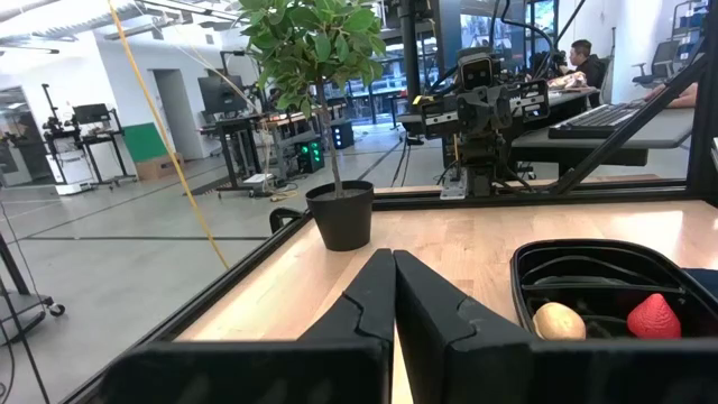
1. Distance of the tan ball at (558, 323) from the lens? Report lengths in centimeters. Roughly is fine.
About 32 cm from the camera.
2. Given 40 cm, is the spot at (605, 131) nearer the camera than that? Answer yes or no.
No
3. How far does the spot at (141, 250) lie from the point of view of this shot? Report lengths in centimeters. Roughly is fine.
Estimated at 326 cm.
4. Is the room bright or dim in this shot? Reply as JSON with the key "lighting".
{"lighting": "bright"}
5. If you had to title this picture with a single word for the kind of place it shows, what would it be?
Workshop
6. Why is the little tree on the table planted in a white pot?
It isn't; the pot is black.
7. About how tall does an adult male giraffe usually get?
An adult male giraffe usually grows to around 5 to 5.5 metres tall.
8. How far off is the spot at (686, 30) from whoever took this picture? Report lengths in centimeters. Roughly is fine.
Roughly 408 cm from the viewpoint.
